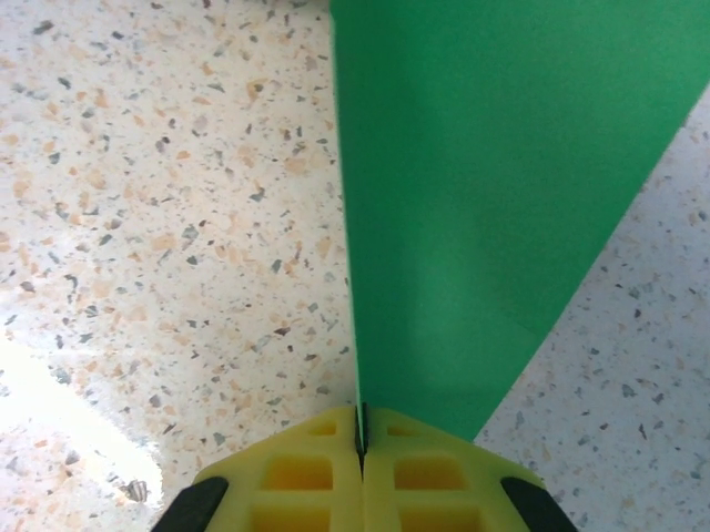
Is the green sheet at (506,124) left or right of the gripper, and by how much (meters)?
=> right 0.037 meters
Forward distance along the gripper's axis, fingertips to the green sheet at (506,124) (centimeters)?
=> 4.8 centimeters
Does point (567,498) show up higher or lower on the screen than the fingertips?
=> lower
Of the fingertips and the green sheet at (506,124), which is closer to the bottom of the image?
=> the fingertips
